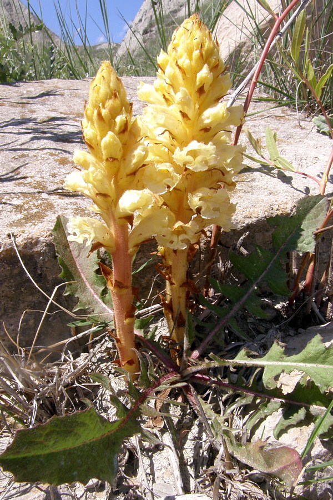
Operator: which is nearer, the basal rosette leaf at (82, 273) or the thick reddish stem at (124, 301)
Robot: The thick reddish stem is closer.
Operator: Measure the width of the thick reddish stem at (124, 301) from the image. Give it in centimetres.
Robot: Around 1.1 centimetres across.
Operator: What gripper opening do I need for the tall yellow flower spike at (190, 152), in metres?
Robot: 0.049 metres, roughly.
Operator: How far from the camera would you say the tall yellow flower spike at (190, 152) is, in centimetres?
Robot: About 32.1 centimetres.
